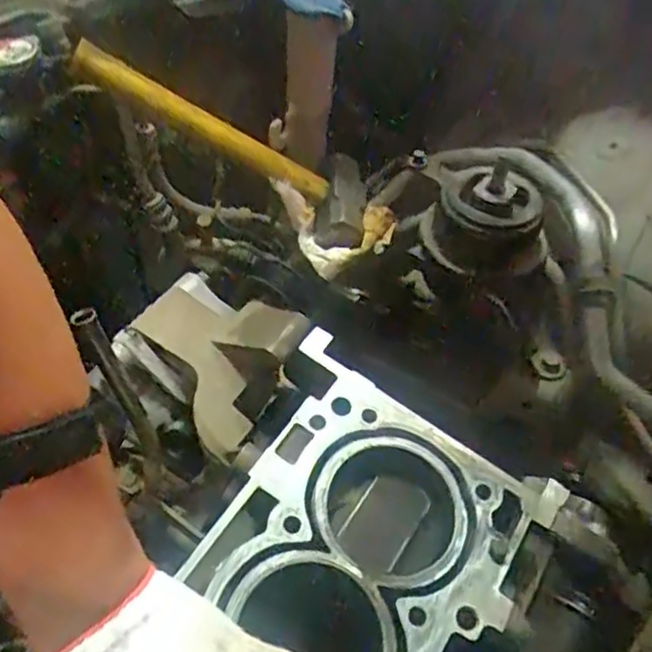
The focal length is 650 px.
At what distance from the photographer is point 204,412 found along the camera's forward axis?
19.24 inches

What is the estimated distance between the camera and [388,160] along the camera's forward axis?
0.62 metres

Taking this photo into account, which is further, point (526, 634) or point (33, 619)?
point (526, 634)

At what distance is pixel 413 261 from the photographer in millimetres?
543

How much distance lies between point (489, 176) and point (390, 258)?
0.358 feet

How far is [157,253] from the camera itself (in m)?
0.63

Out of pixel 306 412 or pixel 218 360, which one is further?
pixel 218 360

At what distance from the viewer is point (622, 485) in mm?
570

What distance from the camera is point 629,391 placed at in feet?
1.58

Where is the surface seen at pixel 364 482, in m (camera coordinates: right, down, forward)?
(0.027, 0.106, 0.445)

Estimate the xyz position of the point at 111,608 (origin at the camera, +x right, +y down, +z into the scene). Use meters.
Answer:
(-0.102, 0.135, 0.311)

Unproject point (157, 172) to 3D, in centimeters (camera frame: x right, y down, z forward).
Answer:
(-15.4, -14.0, 59.6)

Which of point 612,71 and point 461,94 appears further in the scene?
point 461,94

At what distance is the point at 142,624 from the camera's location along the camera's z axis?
319 millimetres

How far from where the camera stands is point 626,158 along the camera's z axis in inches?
20.92

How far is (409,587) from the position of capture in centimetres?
39.3

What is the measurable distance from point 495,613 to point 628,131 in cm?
36.1

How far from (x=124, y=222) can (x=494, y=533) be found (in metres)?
0.41

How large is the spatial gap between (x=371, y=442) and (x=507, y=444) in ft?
0.71

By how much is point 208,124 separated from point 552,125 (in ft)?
0.99

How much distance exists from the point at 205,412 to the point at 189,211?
0.783 ft

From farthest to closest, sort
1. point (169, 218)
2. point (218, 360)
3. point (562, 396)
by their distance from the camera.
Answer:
point (169, 218), point (562, 396), point (218, 360)

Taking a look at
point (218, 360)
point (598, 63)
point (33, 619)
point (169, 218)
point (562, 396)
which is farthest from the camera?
point (169, 218)
